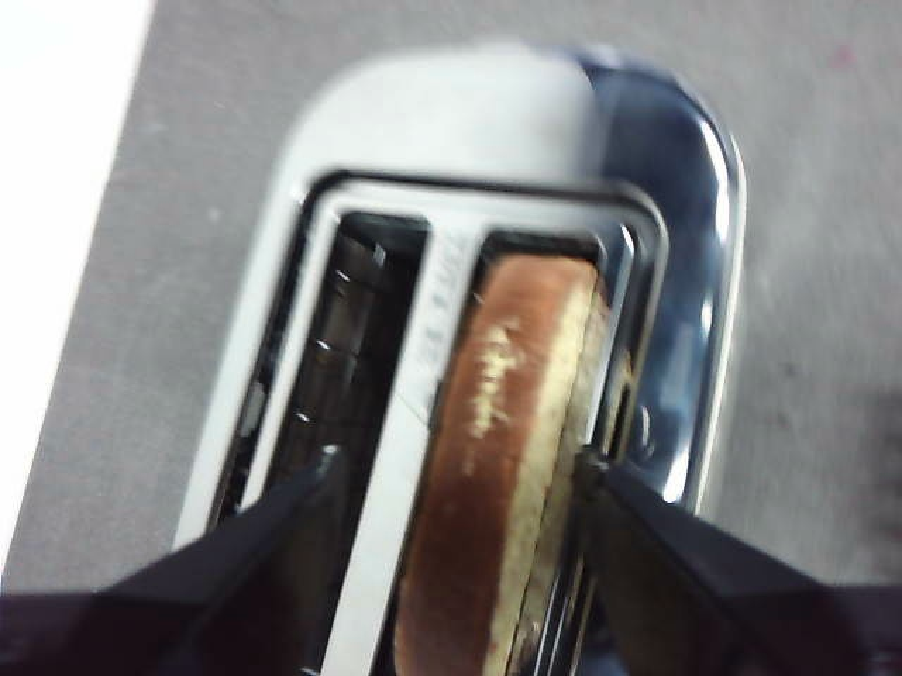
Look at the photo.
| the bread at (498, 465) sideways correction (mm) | right 7 |
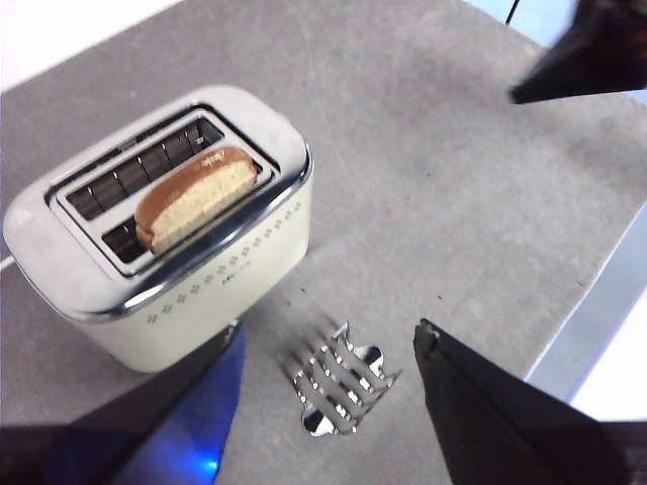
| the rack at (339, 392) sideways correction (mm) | right 9 |
